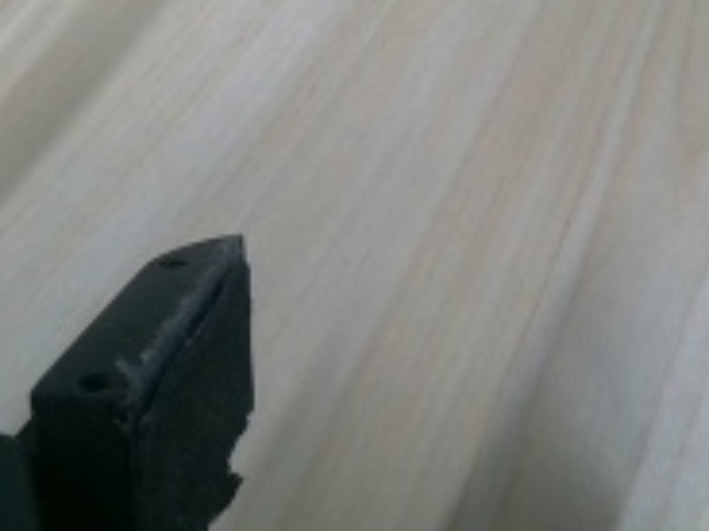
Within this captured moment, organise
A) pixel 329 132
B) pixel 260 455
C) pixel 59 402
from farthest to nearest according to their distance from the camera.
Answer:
pixel 329 132, pixel 260 455, pixel 59 402

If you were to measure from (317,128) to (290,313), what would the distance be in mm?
34

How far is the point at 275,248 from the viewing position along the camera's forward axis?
0.136 meters

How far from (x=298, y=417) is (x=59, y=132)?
6.1cm

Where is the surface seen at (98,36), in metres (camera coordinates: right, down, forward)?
(-0.044, -0.040, 0.148)

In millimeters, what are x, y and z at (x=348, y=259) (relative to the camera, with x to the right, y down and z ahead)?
(-1, -1, 136)

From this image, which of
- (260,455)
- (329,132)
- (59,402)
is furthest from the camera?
(329,132)

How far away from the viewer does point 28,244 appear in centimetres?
13.3

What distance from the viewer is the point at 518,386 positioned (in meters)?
0.131

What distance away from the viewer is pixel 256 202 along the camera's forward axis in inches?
5.47

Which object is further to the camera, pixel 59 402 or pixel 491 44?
pixel 491 44

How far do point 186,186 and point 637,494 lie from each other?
0.086 meters

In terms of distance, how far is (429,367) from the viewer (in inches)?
5.14

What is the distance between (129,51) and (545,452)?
9.7 centimetres

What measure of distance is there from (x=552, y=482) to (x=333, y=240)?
0.169 ft

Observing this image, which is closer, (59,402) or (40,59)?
(59,402)

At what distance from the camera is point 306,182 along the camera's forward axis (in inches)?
5.55

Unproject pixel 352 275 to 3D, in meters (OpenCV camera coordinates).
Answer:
(0.000, 0.001, 0.136)

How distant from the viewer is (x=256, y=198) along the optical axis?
0.139m

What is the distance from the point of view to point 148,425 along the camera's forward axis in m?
0.069

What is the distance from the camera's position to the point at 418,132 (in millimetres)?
147

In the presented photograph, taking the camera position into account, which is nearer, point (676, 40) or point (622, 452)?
point (622, 452)
